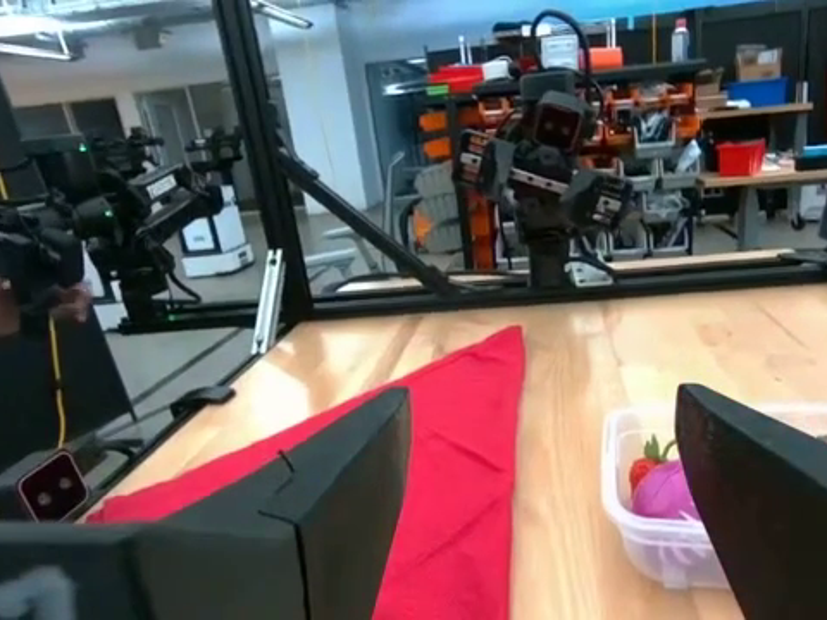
**distance from fingertips to the strawberry seen at 655,453?
[a] 0.27 m
[b] 0.42 m
[c] 0.99 m
[d] 0.65 m**
a

**You're trying to reach the red cloth seen at 445,579. Move left or right?
[a] right
[b] left**
b

**Gripper vs the red cloth seen at 445,579 in the camera picture: move up or move down to point straight at it?
[a] up
[b] down**
b

**What's the remaining forward stroke to the red cloth seen at 445,579?
[a] 0.03 m
[b] 0.07 m
[c] 0.14 m
[d] 0.01 m**
c

